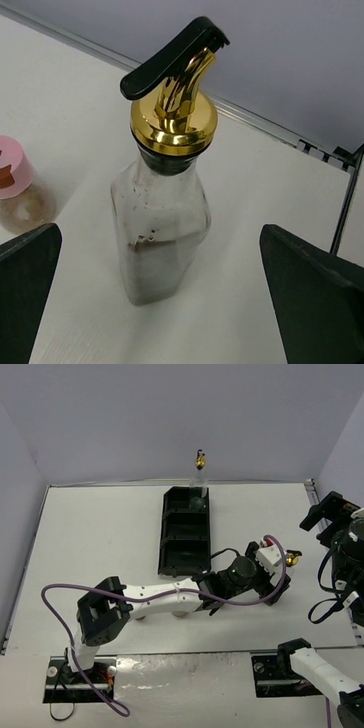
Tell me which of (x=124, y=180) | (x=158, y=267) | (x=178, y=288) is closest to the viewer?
(x=124, y=180)

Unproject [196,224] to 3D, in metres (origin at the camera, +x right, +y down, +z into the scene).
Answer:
(0.008, 0.024, 0.189)

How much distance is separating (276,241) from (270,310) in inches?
10.15

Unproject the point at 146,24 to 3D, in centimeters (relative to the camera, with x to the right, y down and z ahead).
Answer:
(-5.5, -23.9, 51.6)

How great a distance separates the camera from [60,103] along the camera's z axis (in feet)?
1.491

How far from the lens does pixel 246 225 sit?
400mm

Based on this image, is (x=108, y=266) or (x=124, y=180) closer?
(x=124, y=180)

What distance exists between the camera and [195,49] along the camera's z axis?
4.23 inches

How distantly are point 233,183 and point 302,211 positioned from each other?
9.1 centimetres

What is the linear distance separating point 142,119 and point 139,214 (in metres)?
0.063

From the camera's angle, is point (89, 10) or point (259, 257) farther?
point (89, 10)

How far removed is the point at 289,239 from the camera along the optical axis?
0.393 ft

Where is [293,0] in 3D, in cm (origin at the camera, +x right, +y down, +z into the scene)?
(13.1, -21.2, 40.1)

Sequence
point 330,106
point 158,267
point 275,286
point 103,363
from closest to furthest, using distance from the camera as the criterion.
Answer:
point 275,286 < point 158,267 < point 103,363 < point 330,106

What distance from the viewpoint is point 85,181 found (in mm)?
400

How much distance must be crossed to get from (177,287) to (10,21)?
48.5cm

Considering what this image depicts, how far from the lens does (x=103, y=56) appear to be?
54.2 cm

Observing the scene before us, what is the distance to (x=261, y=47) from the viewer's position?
464 millimetres

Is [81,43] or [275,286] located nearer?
[275,286]

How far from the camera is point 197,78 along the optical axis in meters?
0.117

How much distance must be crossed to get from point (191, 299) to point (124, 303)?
0.224ft

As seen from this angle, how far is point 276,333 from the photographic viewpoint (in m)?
0.341

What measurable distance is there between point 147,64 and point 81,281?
0.940ft
